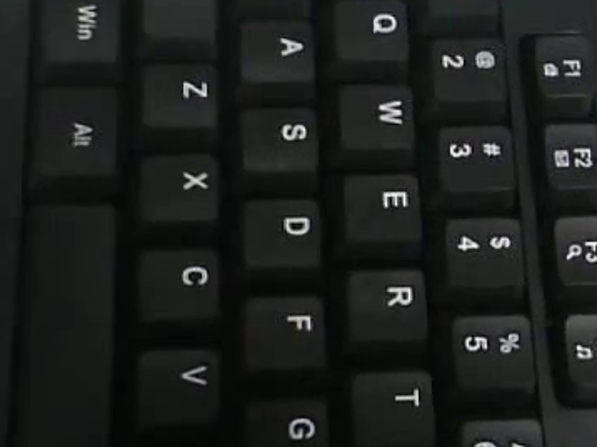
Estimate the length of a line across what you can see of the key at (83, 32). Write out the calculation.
Physical size: about 1.6 cm
Edges: (39, 32), (120, 32)
Size in the image = 120 - 39 = 81 px
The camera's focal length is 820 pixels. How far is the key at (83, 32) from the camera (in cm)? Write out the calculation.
Distance from the camera = focal length * physical size / size in the image = 820 * 1.6 / 81 = 16.2 cm
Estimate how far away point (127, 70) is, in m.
0.16
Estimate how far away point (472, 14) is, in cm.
16.5
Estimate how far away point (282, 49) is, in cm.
16.2
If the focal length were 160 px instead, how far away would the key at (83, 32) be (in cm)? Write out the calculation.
Distance from the camera = focal length * physical size / size in the image = 160 * 1.6 / 81 = 3.2 cm
